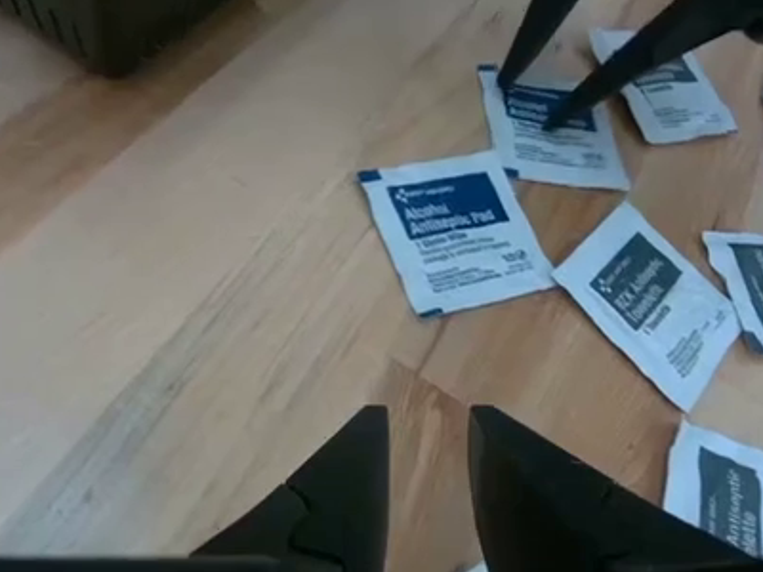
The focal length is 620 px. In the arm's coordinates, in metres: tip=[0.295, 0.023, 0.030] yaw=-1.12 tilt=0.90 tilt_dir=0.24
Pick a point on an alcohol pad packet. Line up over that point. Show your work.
Alcohol pad packet: at (472, 264)
Going straight down, the gripper lands at: (375, 497)
Error right in the picture: about 0.029 m
Error up in the picture: about 0.071 m
Picture right, in the arm's axes = (cos(yaw), sin(yaw)) = (cos(-1.12), sin(-1.12)) = (0.436, -0.900)
Picture up, in the arm's axes = (-sin(yaw), cos(yaw)) = (0.900, 0.436)
Move = error right * picture right + error up * picture up = 0.029 * (0.436, -0.900) + 0.071 * (0.900, 0.436) = (0.077, 0.005) m
Target = tip + move = (0.295, 0.023) + (0.077, 0.005) = (0.372, 0.028) m
Length of the move = sqrt(0.077^2 + 0.005^2) = 0.077 m
Lined up already (within 0.02 m)? 0.077 >= 0.02, so no
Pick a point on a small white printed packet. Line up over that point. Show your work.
Small white printed packet: at (680, 111)
Going straight down, the gripper lands at: (375, 497)
Error right in the picture: about 0.123 m
Error up in the picture: about 0.159 m
Picture right, in the arm's axes = (cos(yaw), sin(yaw)) = (cos(-1.12), sin(-1.12)) = (0.436, -0.900)
Picture up, in the arm's axes = (-sin(yaw), cos(yaw)) = (0.900, 0.436)
Move = error right * picture right + error up * picture up = 0.123 * (0.436, -0.900) + 0.159 * (0.900, 0.436) = (0.197, -0.041) m
Target = tip + move = (0.295, 0.023) + (0.197, -0.041) = (0.492, -0.018) m
Length of the move = sqrt(0.197^2 + (-0.041)^2) = 0.201 m
Lined up already (within 0.02 m)? 0.201 >= 0.02, so no
